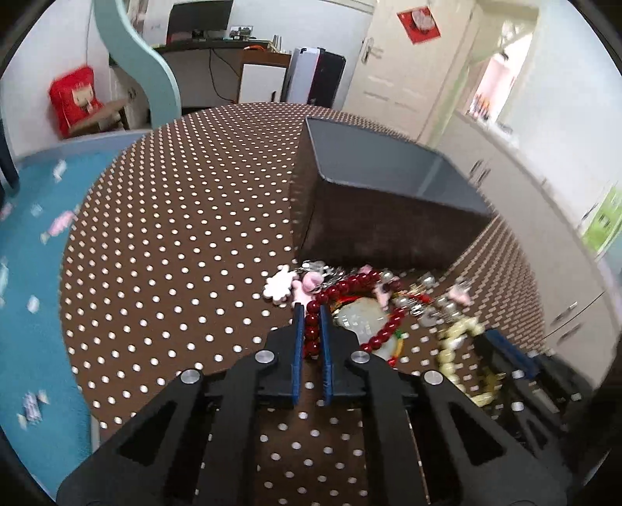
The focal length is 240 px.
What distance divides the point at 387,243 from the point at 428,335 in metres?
0.072

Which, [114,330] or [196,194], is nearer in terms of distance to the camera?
[114,330]

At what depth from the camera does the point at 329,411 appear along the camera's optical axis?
0.342 feet

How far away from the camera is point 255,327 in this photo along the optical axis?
0.126m

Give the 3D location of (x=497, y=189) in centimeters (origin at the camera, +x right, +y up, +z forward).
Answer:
(81.2, 26.6, 78.3)

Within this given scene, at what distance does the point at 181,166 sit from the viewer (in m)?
0.202

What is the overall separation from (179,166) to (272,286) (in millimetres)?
164

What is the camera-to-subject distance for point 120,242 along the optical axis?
5.27 inches

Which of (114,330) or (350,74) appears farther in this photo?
(350,74)

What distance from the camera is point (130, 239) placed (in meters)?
0.138

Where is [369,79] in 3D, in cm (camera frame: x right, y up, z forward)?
(50.0, 147.1, 162.8)

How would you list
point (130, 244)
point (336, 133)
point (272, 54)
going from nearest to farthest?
point (130, 244) → point (336, 133) → point (272, 54)

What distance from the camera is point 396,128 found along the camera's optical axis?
78.73 inches

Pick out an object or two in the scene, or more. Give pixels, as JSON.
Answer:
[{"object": "limp red bead bracelet", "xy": [352, 281]}]

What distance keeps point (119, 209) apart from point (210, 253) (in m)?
0.103

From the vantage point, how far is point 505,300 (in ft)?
0.623

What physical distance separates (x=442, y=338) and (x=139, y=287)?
20.9 centimetres

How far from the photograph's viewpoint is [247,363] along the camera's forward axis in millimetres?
72
